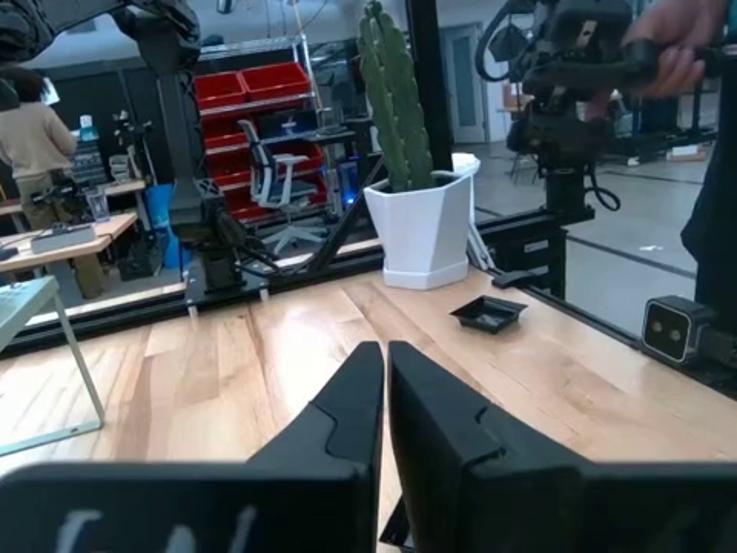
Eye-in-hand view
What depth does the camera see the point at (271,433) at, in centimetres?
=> 41.7 centimetres
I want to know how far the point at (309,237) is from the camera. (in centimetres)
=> 349.5 centimetres
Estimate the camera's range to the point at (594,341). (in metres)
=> 0.495 metres
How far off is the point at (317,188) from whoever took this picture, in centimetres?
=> 363.9 centimetres
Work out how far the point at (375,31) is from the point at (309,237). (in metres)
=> 2.919 metres
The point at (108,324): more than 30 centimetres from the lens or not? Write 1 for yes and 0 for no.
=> 1
